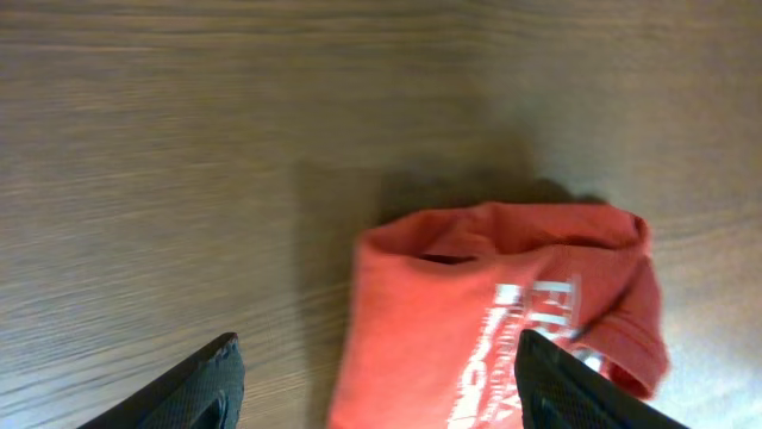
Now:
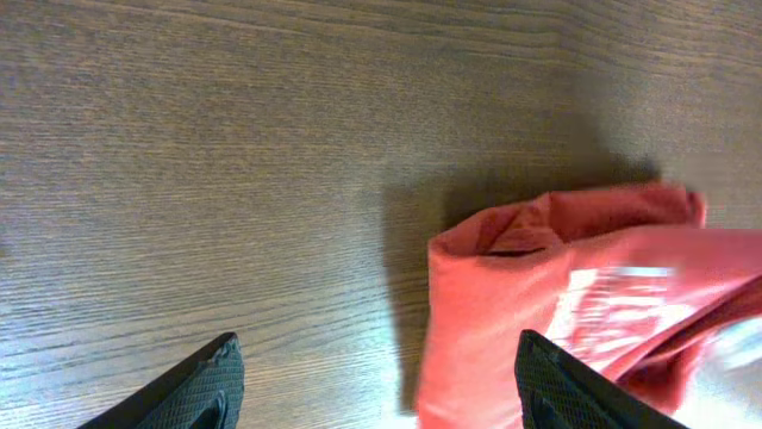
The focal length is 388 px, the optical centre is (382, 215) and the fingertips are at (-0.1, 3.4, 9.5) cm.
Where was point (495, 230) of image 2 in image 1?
[431, 233]
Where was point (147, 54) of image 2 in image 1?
out of view
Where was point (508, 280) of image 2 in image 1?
[437, 287]
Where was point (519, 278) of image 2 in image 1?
[448, 285]
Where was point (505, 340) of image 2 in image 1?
[430, 350]
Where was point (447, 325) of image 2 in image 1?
[370, 328]
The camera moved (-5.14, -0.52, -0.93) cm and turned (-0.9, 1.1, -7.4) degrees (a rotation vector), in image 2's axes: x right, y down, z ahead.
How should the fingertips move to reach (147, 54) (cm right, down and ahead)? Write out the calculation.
Same point in image 1: out of view, so can't triangulate
Estimated depth ≈ 16.4 cm
Right of the camera ≈ -10.1 cm
Down from the camera ≈ -6.9 cm
From the fingertips = (right, down, depth) − fingertips = (-10.1, -6.9, 16.4) − (-0.1, 3.4, 9.5) = (-10.0, -10.3, 6.9) cm
Would the fingertips close on that exact spot? no
